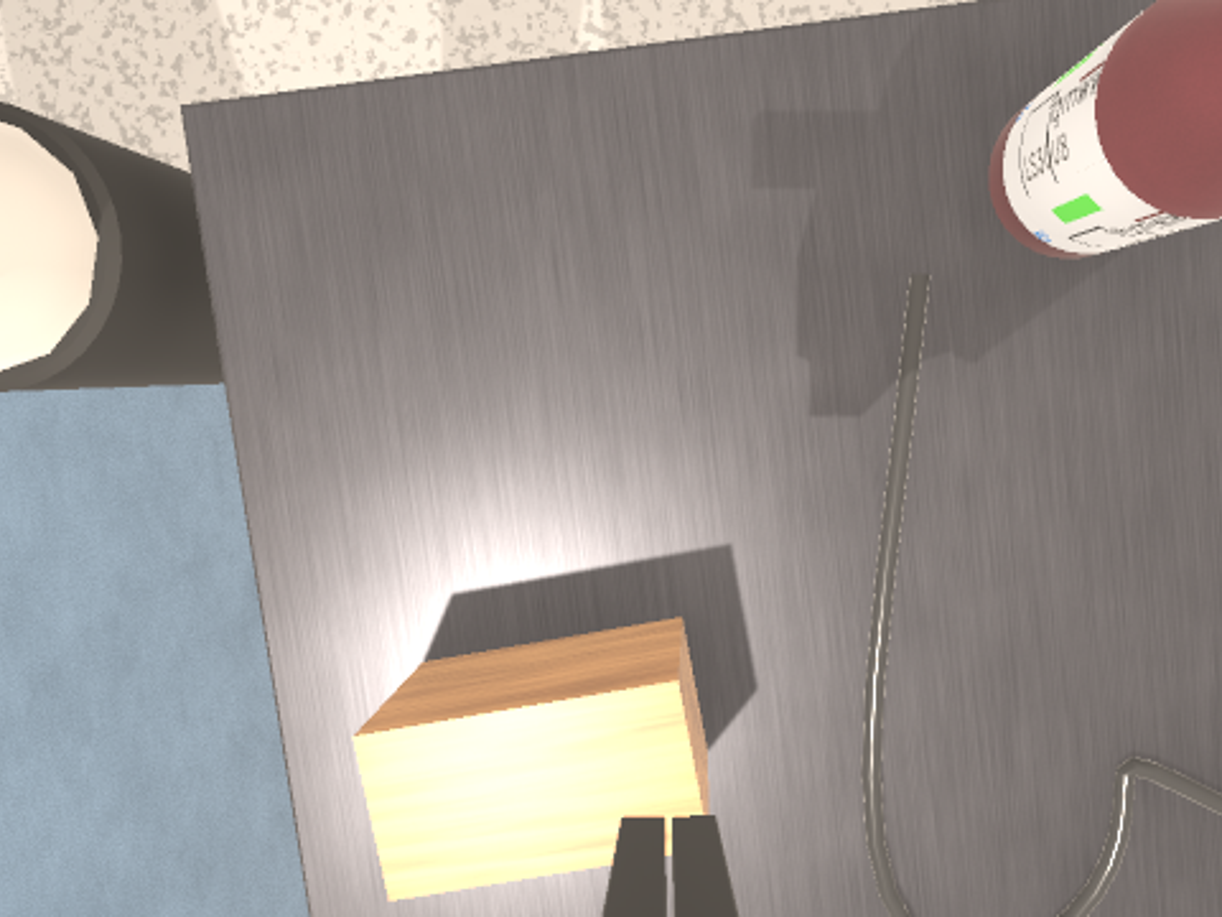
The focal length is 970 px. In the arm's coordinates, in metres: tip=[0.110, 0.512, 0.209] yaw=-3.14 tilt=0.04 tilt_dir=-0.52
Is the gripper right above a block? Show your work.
Block: pixel (533, 757)
Going straight down, the gripper lands at: (685, 603)
Gap right in the picture: about -0.040 m
Gap up in the picture: about -0.026 m
Picture right, in the arm's axes = (cos(yaw), sin(yaw)) = (cos(-3.14), sin(-3.14)) = (-1.000, -0.002)
Picture up, in the arm's axes = (-sin(yaw), cos(yaw)) = (0.002, -1.000)
Move = gap right * picture right + gap up * picture up = -0.040 * (-1.000, -0.002) + (-0.026) * (0.002, -1.000) = (0.040, 0.026) m
New position = tip + move = (0.110, 0.512) + (0.040, 0.026) = (0.150, 0.538) m
Distance to move = sqrt(0.040^2 + 0.026^2) = 0.048 m
Lined up (within 0.02 m)? 0.048 >= 0.02, so no
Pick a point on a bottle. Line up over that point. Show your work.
Bottle: pixel (1207, 115)
Going straight down, the gripper lands at: (685, 603)
Gap right in the picture: about 0.108 m
Gap up in the picture: about 0.128 m
Picture right, in the arm's axes = (cos(yaw), sin(yaw)) = (cos(-3.14), sin(-3.14)) = (-1.000, -0.002)
Picture up, in the arm's axes = (-sin(yaw), cos(yaw)) = (0.002, -1.000)
Move = gap right * picture right + gap up * picture up = 0.108 * (-1.000, -0.002) + 0.128 * (0.002, -1.000) = (-0.108, -0.128) m
New position = tip + move = (0.110, 0.512) + (-0.108, -0.128) = (0.002, 0.384) m
Distance to move = sqrt((-0.108)^2 + (-0.128)^2) = 0.167 m
Lined up before the move (within 0.02 m)? 0.167 >= 0.02, so no
